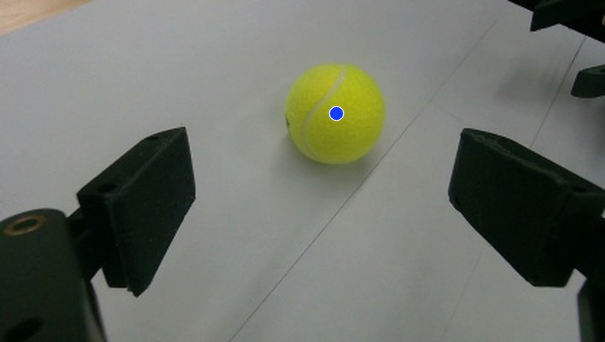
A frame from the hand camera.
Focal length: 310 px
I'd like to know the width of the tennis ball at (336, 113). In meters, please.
Somewhere near 0.062m.

